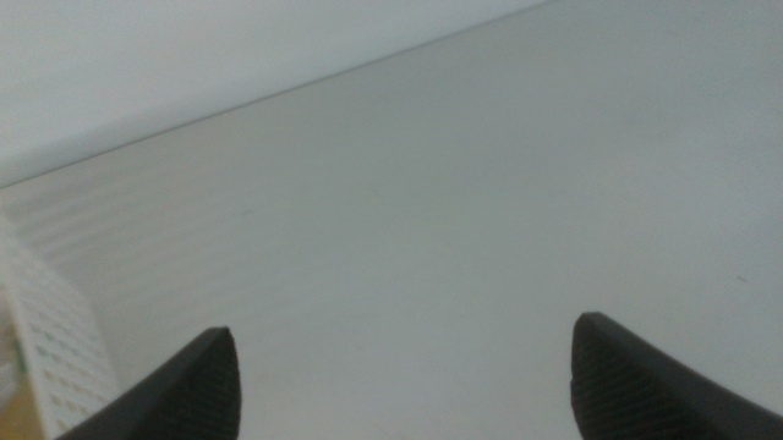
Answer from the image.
Horizontal and vertical move so the jaws point at the white basket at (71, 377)? Answer: 19.3 centimetres to the left / 13.7 centimetres down
How far away from the viewer does the white basket sit? Answer: About 32.8 centimetres
